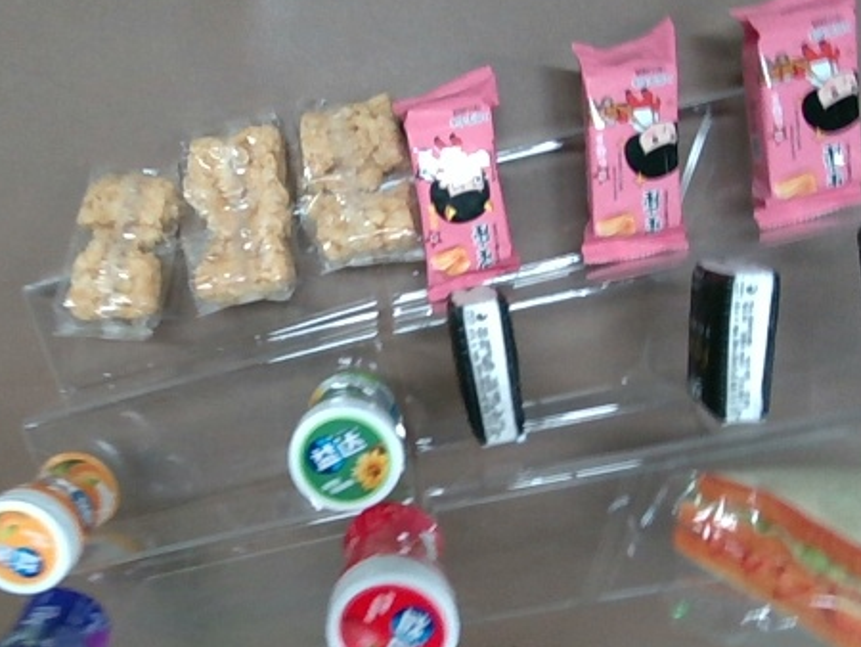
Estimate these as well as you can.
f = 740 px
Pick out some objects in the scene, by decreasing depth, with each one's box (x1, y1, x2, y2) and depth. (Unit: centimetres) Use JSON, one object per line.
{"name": "pink snack packet", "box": [394, 67, 519, 302], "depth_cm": 41.1}
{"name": "pink snack packet", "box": [572, 17, 689, 264], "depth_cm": 39.6}

